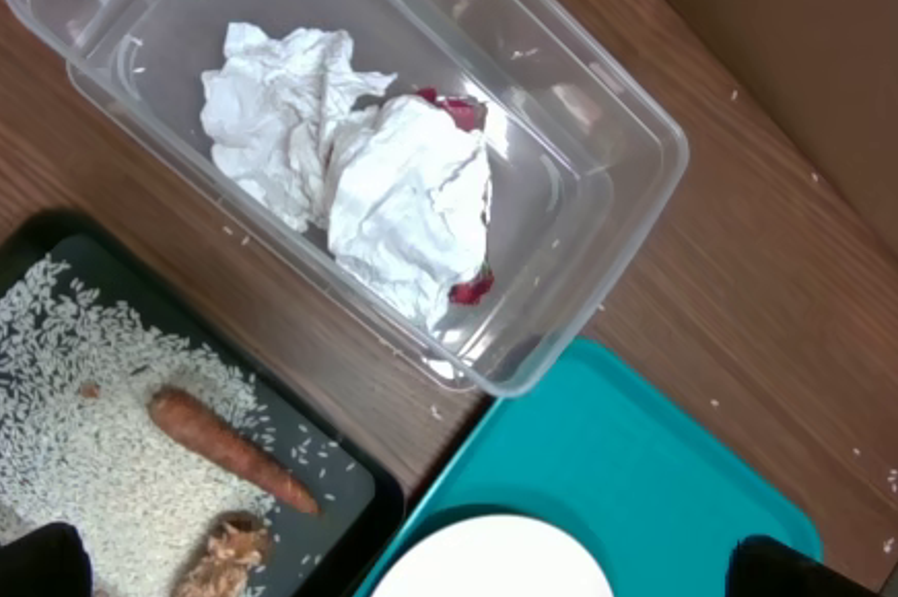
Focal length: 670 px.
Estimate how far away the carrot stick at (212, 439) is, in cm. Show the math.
Real size ≈ 12.0 cm
Opposite edges: (153, 395), (311, 514)
Size in pixels = sqrt((311 - 153)^2 + (514 - 395)^2) = 198 px
Depth = focal length * real size / size in pixels = 670 * 12.0 / 198 = 40.6 cm
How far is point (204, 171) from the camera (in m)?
0.36
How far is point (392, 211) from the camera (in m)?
0.38
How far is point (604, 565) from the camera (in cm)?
48.0
